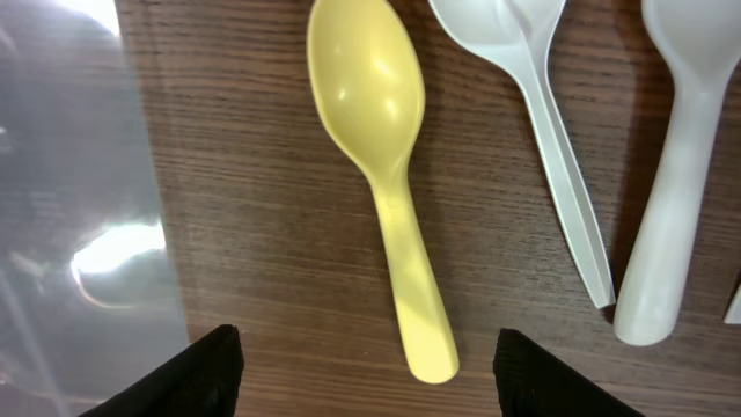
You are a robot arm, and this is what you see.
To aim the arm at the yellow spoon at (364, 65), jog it 0.00 metres left and 0.06 metres up.
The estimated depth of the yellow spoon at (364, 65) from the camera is 0.11 metres.
